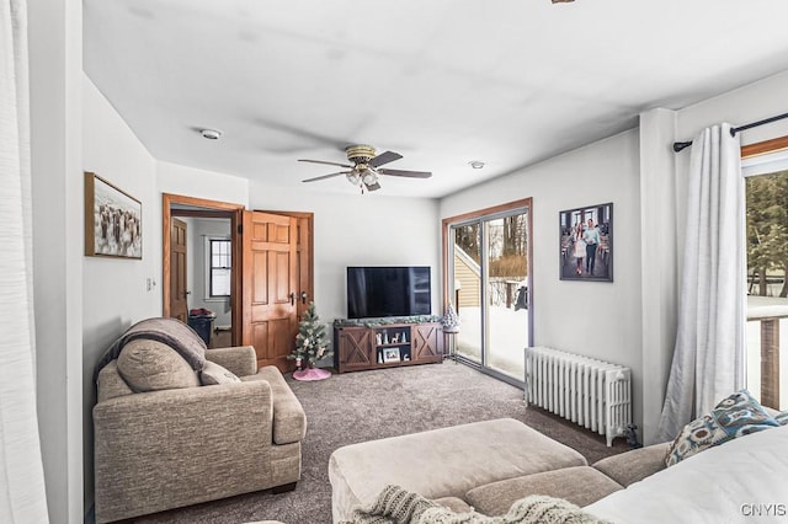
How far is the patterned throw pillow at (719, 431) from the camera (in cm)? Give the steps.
Edge pixels: (665, 457), (787, 413)
True size ≈ 44.5 cm
Apparent size = √((787 - 665)² + (457 - 413)²) = 130 px
Focal length ≈ 390 px
Depth = focal length × true size / apparent size = 390 × 44.5 / 130 = 133.5 cm
